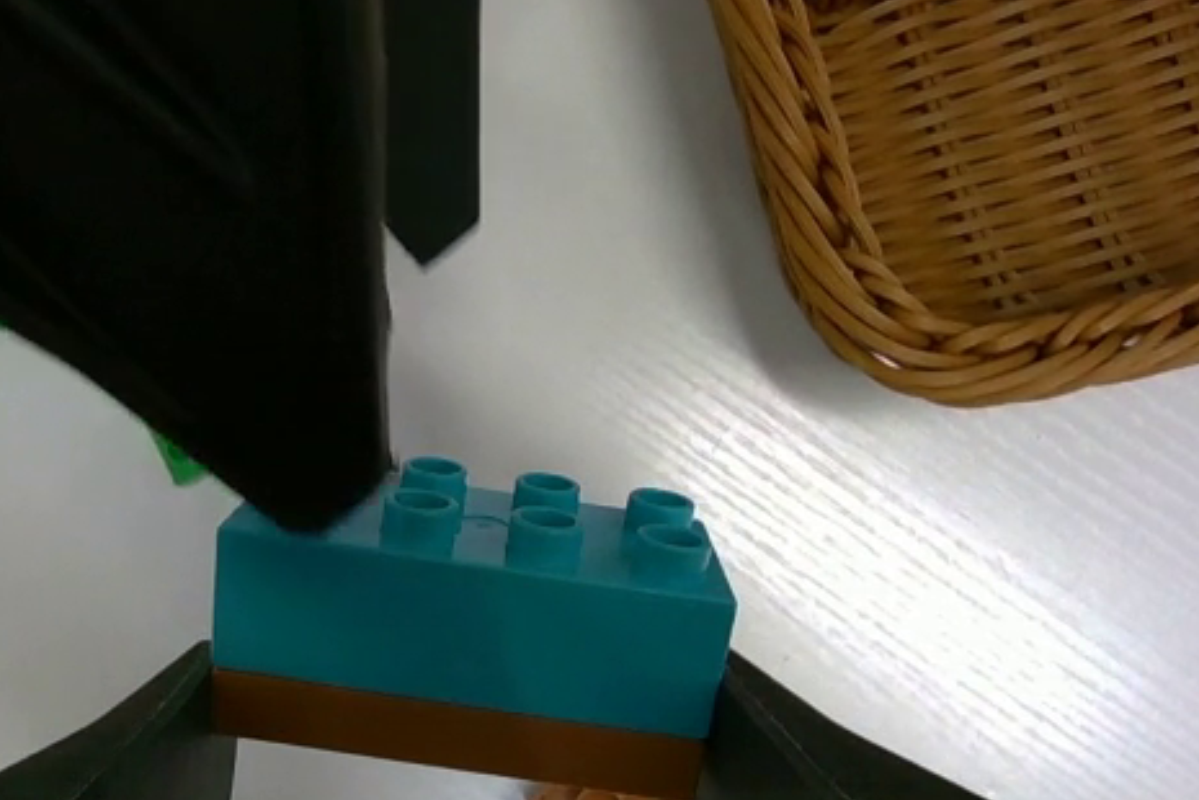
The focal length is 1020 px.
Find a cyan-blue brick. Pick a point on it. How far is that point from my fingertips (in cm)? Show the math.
Where the fingertips would meet: at (461, 666), depth ≈ 14.9 cm
Cyan-blue brick: at (419, 602), depth ≈ 12.3 cm
Ahead = object depth - fingertip depth = 12.3 - 14.9 = -2.6 cm
Right of the fingertips ≈ -0.5 cm
Down from the fingertips ≈ -1.1 cm
Total distance = √(ahead² + right² + down²) = √((-2.6)² + (-0.5)² + (-1.1)²) = 2.9 cm
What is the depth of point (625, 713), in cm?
12.6
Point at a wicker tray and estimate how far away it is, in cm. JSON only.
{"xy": [1014, 91], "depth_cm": 24.5}
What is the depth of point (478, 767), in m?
0.130
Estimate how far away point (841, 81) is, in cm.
25.0
